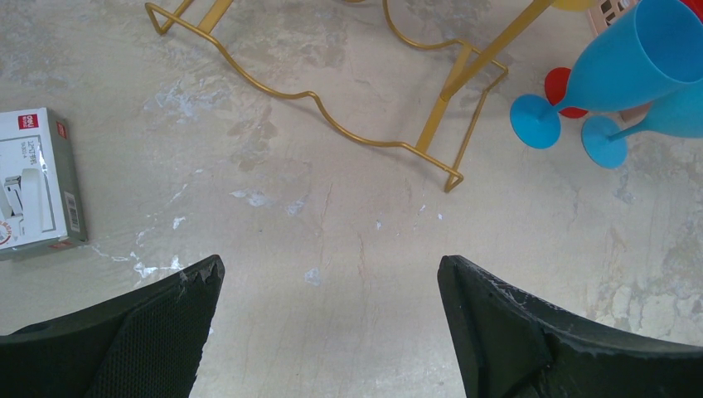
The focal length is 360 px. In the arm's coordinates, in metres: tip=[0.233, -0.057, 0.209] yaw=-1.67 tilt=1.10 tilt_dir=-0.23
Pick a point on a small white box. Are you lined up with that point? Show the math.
Small white box: at (42, 220)
Going straight down, the gripper lands at: (296, 280)
Offset right in the picture ≈ -0.196 m
Offset up in the picture ≈ 0.041 m
Picture right, in the arm's axes = (cos(yaw), sin(yaw)) = (cos(-1.67), sin(-1.67)) = (-0.099, -0.995)
Picture up, in the arm's axes = (-sin(yaw), cos(yaw)) = (0.995, -0.099)
Move = offset right · picture right + offset up · picture up = -0.196 · (-0.099, -0.995) + 0.041 · (0.995, -0.099) = (0.060, 0.191) m
Target = tip + move = (0.233, -0.057) + (0.060, 0.191) = (0.293, 0.134) m
Distance to move = √(0.060² + 0.191²) = 0.200 m
Lined up (within 0.02 m)? 0.200 ≥ 0.02, so no
